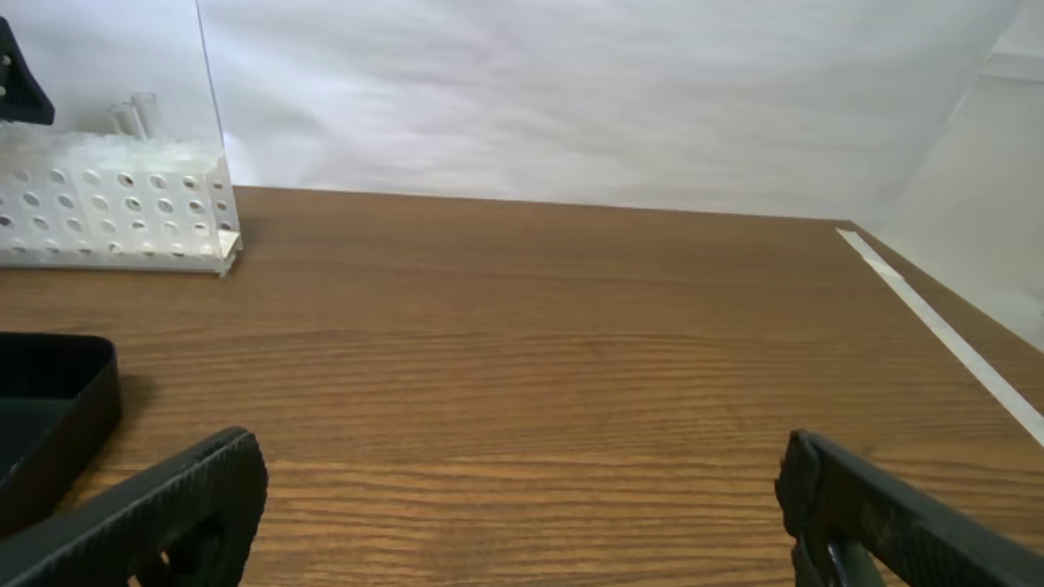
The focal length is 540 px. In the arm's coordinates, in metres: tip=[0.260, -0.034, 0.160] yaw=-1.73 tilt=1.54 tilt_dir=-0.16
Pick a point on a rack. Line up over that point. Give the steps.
Rack: at (113, 212)
Spot straight below the gripper: below the image
Offset right in the image ~ -0.299 m
Offset up in the image ~ 0.297 m
Image right, in the arm's axes = (cos(yaw), sin(yaw)) = (cos(-1.73), sin(-1.73)) = (-0.159, -0.987)
Image up, in the arm's axes = (-sin(yaw), cos(yaw)) = (0.987, -0.159)
Move = offset right * image right + offset up * image up = -0.299 * (-0.159, -0.987) + 0.297 * (0.987, -0.159) = (0.341, 0.248) m
New position = tip + move = (0.260, -0.034) + (0.341, 0.248) = (0.601, 0.214) m
Distance to move = sqrt(0.341**2 + 0.248**2) = 0.422 m
Lined up before the move (within 0.02 m)? 0.422 >= 0.02, so no
